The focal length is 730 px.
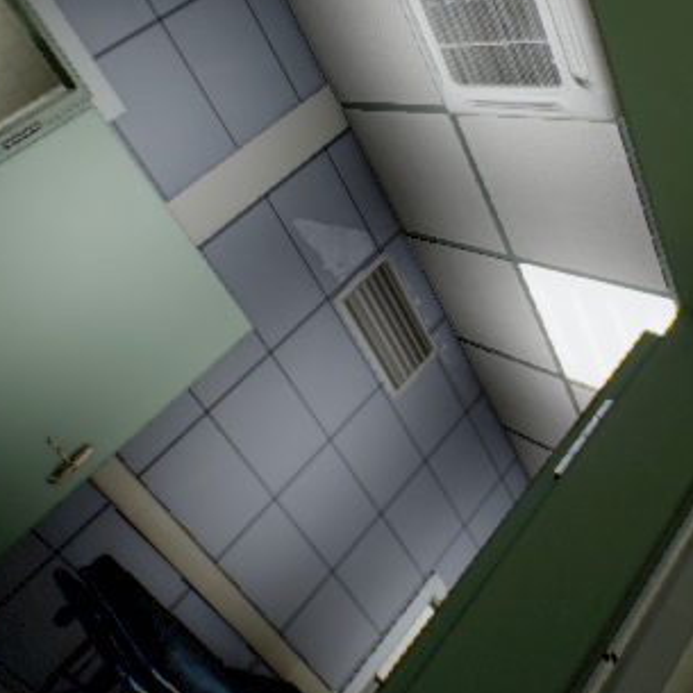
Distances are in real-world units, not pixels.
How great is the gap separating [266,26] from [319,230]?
126 centimetres

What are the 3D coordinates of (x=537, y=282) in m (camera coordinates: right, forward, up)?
(1.09, 4.08, 0.38)

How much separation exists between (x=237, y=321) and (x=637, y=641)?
316cm

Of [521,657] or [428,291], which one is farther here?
[428,291]

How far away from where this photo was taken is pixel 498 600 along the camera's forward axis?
121 centimetres

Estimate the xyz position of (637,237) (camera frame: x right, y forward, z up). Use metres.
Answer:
(1.33, 3.19, 0.50)

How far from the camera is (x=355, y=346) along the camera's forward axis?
490 centimetres

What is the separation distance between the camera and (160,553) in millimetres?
4417

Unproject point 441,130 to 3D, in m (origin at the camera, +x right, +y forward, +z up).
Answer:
(0.51, 3.67, 1.15)

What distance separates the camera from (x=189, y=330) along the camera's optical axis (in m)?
3.93

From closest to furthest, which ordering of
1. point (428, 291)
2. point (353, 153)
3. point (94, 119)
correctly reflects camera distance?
point (94, 119)
point (353, 153)
point (428, 291)

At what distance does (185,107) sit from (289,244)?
103 centimetres

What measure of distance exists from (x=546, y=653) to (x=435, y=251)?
3.74m

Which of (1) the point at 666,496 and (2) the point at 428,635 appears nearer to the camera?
(1) the point at 666,496

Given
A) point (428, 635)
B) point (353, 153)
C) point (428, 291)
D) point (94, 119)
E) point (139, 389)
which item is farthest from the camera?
point (428, 291)

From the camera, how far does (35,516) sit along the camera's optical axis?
147 inches

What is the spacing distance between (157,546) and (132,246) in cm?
172

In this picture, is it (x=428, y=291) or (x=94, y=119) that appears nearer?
(x=94, y=119)

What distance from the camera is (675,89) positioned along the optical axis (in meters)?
1.04

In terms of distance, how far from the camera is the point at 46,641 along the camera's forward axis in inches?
167

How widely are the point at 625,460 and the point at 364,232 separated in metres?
3.56

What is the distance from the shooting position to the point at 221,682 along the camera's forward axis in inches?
157

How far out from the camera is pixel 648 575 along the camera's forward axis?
1148 millimetres
